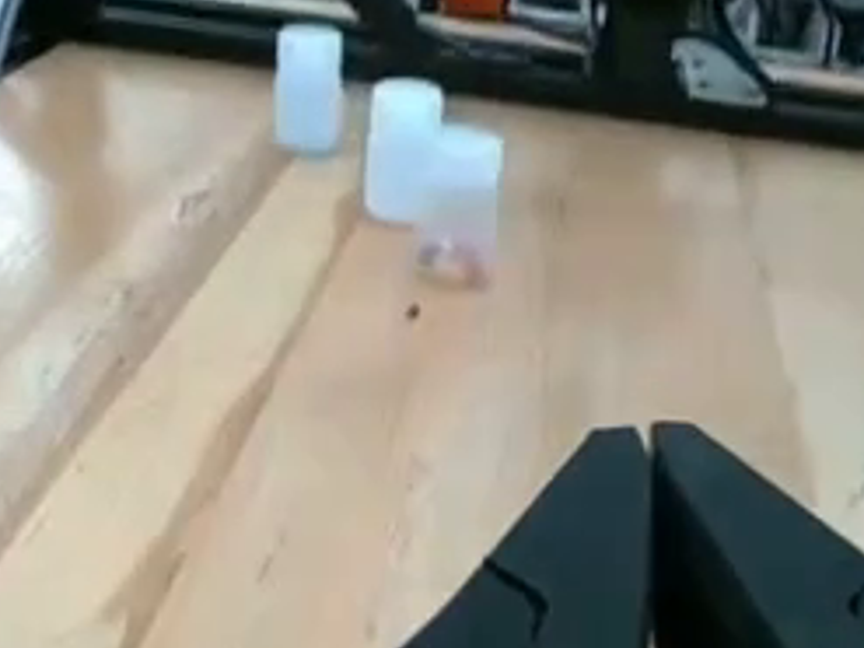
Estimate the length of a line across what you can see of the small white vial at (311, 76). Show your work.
True span ≈ 6.5 cm
Endpoints: (311, 26), (311, 152)
Span in pixels = 152 - 26 = 126 px
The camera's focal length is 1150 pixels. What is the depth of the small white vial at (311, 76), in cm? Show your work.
Depth = focal length · true span / span in pixels = 1150 · 6.5 / 126 = 59.3 cm
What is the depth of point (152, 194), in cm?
53.0
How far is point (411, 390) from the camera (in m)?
0.409
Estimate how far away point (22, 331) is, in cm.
41.0
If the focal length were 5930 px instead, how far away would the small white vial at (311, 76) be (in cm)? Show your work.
Depth = focal length · true span / span in pixels = 5930 · 6.5 / 126 = 305.9 cm
